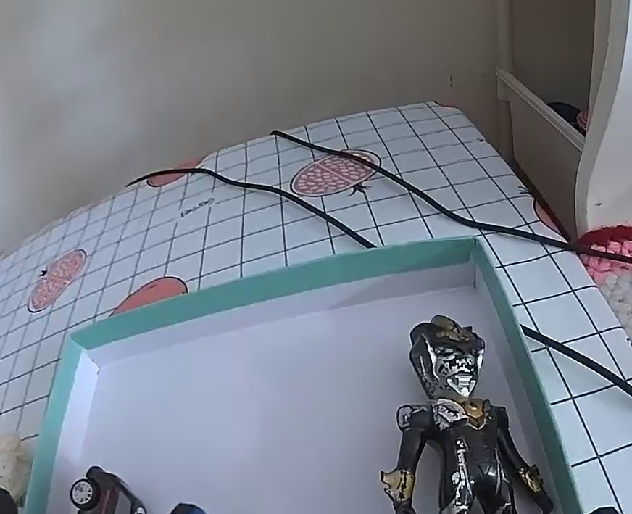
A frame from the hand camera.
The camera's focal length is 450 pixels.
<question>What's the camera's distance to the spot at (79, 412)? Round it.</question>
<answer>About 8 inches.</answer>
<question>What's the camera's distance to the spot at (479, 197)? Round it.</question>
<answer>About 11 inches.</answer>
<question>What's the camera's distance to the spot at (312, 351)? Round it.</question>
<answer>About 8 inches.</answer>
<question>What's the camera's distance to the spot at (77, 388)? Round it.</question>
<answer>About 9 inches.</answer>
<question>What's the camera's distance to the spot at (542, 87)? Round it.</question>
<answer>About 17 inches.</answer>
<question>What's the camera's distance to the spot at (275, 341)? Round it.</question>
<answer>About 9 inches.</answer>
<question>Guess how far the spot at (139, 511) is from the lens. Round it.</question>
<answer>About 6 inches.</answer>
